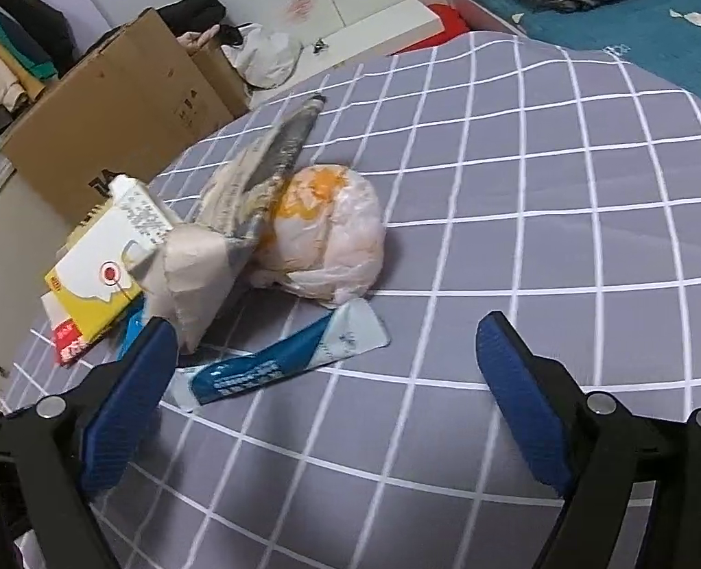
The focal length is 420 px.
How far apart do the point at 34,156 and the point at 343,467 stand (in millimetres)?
1024

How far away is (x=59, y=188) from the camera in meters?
0.846

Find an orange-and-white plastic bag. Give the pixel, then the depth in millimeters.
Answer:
(325, 235), 163 millimeters

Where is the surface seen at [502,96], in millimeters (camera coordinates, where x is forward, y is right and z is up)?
(219, 91, 107)

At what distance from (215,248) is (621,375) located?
0.151 m

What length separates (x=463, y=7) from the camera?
1.077 m

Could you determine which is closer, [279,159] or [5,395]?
[279,159]

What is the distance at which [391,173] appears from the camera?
225 millimetres

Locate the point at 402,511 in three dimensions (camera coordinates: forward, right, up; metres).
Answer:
(0.127, 0.018, -0.078)

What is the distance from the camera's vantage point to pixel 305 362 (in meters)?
0.171

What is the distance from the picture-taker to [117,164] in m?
0.823

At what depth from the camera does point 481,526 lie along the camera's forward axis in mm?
113

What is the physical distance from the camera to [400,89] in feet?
0.889

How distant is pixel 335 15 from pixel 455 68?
4.110 ft

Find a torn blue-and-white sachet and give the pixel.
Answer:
(284, 365)

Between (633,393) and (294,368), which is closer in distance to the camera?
(633,393)

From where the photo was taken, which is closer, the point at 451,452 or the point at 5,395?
the point at 451,452

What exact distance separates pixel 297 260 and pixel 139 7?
4.884 ft

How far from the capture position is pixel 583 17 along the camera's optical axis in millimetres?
661
